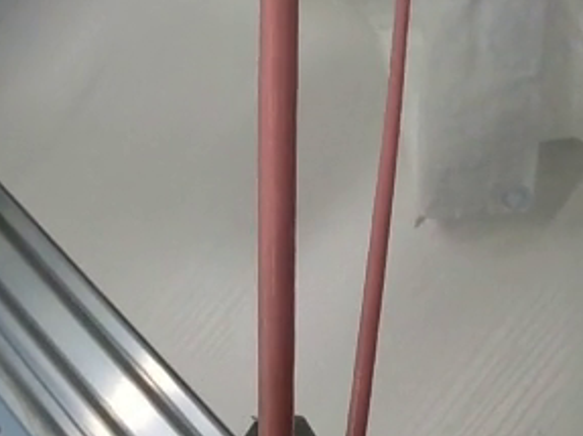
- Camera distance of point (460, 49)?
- 12.4 inches or so.
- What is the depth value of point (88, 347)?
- It's roughly 17.5 inches from the lens.
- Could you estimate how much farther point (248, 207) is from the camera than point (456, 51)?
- Roughly 4.2 inches farther from the camera.
